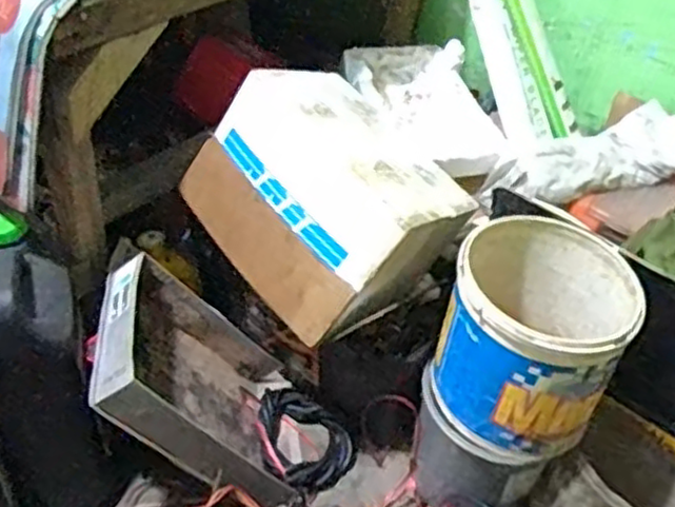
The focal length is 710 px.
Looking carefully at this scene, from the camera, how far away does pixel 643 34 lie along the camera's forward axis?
1.031 m

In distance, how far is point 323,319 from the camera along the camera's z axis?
0.803 metres

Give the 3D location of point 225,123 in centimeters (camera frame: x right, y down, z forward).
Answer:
(-13.6, -15.8, 83.6)

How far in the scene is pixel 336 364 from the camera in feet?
3.249

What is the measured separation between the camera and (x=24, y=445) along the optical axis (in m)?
0.829

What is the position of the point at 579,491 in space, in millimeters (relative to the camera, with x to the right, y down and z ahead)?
(263, 254, 848)

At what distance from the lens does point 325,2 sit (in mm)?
1085

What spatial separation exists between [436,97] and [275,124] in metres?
0.390

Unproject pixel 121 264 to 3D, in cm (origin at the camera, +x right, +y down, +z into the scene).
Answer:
(-27.3, 1.0, 89.2)

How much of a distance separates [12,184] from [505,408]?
0.570 meters

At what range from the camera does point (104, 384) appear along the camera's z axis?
0.749 m

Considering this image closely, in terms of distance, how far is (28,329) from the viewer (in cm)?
75.9

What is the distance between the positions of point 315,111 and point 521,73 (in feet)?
1.280

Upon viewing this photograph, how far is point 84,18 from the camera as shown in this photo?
26.42 inches

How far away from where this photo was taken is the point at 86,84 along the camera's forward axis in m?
0.733

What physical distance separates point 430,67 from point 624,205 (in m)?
0.359
